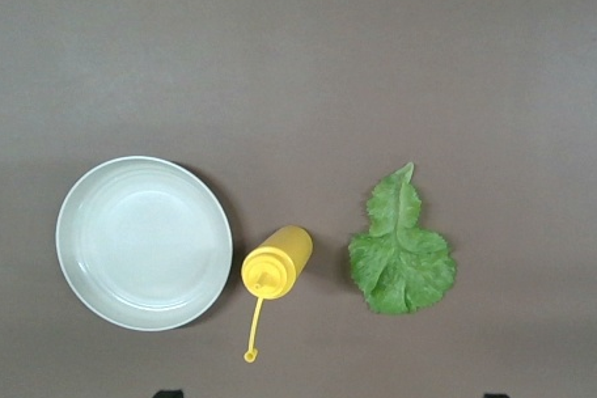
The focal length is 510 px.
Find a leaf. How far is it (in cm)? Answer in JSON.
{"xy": [402, 263], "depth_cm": 56.8}
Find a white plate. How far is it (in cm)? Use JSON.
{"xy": [143, 238], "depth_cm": 58.1}
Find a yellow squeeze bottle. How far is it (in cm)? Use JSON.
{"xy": [271, 267], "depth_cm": 43.1}
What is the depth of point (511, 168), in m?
0.566
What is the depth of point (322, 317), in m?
0.595
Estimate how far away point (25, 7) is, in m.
0.550
